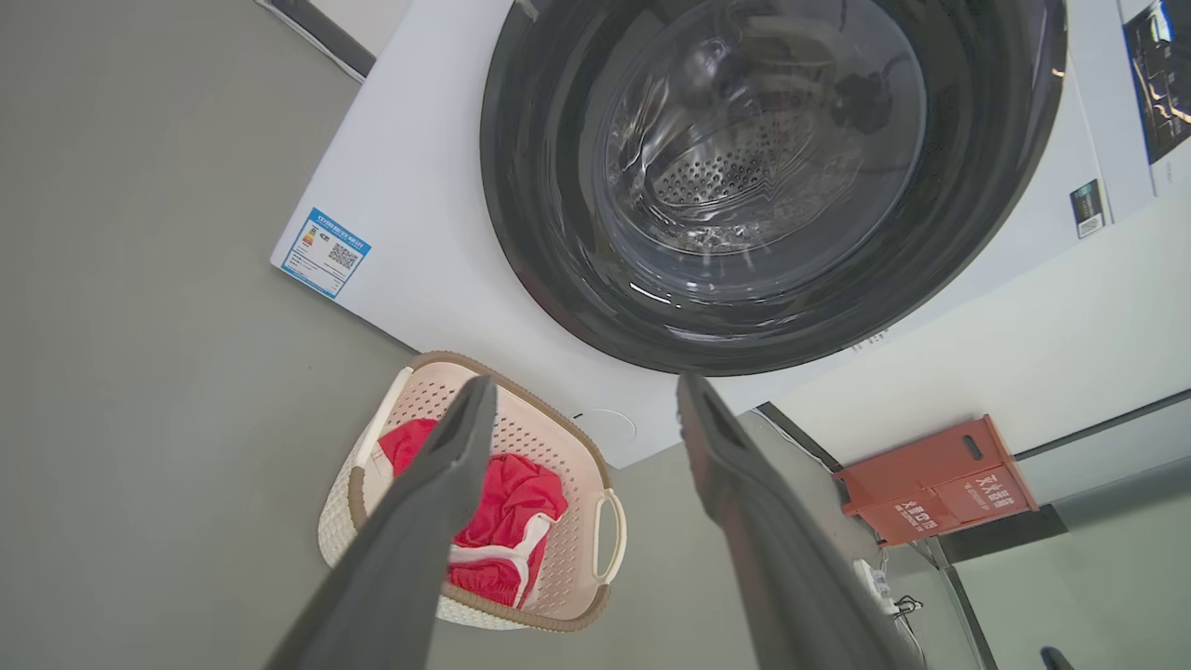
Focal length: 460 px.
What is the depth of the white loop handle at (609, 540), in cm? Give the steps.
True size ≈ 11.4 cm
Opposite edges: (609, 488), (609, 582)
Size in the image = 582 − 488 = 94 px
Depth = focal length × true size ÷ size in the image = 460 × 11.4 ÷ 94 = 55.8 cm
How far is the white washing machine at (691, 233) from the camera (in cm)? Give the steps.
True size ≈ 90.4 cm
Opposite edges: (284, 233), (1093, 233)
Size in the image = 1093 − 284 = 809 px
Depth = focal length × true size ÷ size in the image = 460 × 90.4 ÷ 809 = 51.4 cm
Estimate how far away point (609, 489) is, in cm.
59.2
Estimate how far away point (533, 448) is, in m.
0.623
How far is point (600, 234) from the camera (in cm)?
50.3
